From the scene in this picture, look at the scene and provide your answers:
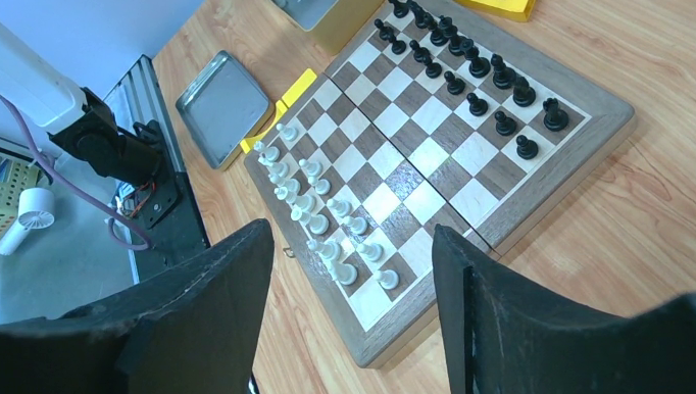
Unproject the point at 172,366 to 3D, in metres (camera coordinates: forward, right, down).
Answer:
(0.078, -0.030, 0.029)

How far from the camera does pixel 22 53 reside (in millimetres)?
493

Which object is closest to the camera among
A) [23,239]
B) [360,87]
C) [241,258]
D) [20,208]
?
[241,258]

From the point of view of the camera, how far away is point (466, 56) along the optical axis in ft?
1.20

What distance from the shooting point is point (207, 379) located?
0.09 metres

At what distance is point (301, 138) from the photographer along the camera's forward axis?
0.48m

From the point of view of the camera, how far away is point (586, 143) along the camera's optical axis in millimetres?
310

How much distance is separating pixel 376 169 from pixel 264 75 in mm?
284

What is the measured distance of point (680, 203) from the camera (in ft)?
0.94

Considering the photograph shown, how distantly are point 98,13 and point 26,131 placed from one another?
0.39 meters

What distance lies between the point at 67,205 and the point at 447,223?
737 millimetres

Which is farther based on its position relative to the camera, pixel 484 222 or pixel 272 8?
pixel 272 8

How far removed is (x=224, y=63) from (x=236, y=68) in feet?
0.13

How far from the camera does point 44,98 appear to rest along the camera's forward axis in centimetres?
52.1

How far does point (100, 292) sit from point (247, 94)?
0.35 meters

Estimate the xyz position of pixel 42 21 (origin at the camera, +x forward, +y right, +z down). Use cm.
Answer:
(74.5, -51.5, -29.6)

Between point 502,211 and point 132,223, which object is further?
point 132,223

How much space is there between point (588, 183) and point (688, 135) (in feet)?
0.24

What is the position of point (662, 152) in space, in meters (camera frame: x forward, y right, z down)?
(0.302, 0.227, -0.032)

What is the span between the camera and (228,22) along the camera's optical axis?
28.36 inches

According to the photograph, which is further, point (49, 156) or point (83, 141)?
point (49, 156)

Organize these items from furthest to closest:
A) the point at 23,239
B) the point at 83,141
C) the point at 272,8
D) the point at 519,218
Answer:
the point at 23,239 > the point at 272,8 > the point at 83,141 > the point at 519,218

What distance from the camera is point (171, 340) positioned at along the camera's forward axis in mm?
77
